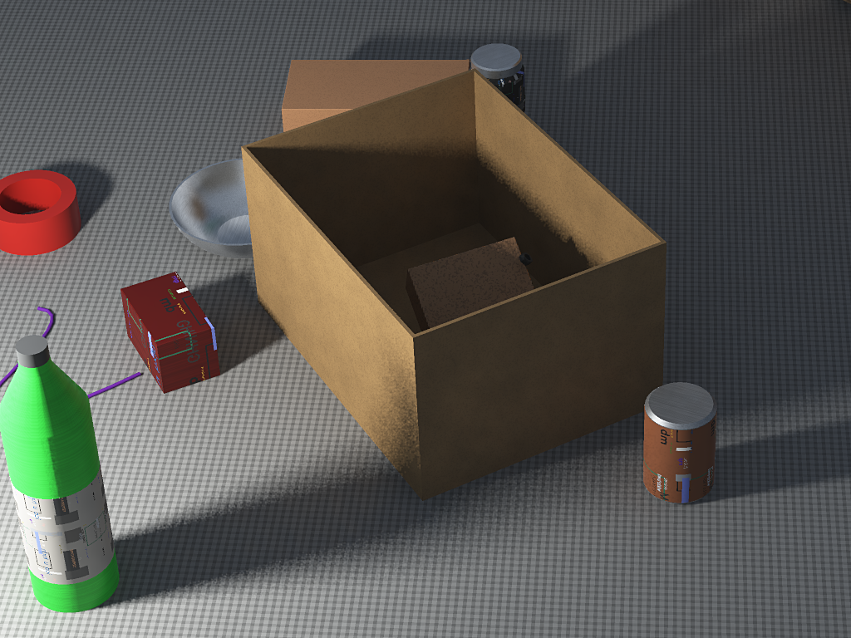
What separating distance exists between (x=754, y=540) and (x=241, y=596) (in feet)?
1.723

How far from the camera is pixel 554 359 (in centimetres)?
245.2

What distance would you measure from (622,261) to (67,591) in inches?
25.80

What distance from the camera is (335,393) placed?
2.608 meters

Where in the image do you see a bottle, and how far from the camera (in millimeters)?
[57,483], 2255 millimeters

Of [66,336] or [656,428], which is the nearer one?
[656,428]

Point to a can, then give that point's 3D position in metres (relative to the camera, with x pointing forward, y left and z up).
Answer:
(679, 442), at (2.391, -0.258, -0.126)

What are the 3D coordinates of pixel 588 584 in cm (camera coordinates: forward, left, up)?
(236.2, -16.4, -26.7)

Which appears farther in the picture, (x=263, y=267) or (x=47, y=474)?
(x=263, y=267)

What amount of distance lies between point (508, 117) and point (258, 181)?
29.9cm

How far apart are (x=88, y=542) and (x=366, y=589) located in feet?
0.929

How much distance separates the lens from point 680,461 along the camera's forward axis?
2.407 metres

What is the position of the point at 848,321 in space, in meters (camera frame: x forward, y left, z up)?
(2.674, -0.482, -0.003)

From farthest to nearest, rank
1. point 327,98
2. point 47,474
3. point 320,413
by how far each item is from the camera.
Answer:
point 327,98, point 320,413, point 47,474

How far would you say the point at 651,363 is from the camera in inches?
99.62

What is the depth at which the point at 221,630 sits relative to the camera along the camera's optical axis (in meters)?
2.334

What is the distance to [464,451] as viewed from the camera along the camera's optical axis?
2460mm

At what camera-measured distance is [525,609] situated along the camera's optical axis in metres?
2.339

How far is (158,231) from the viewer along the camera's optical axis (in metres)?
2.869
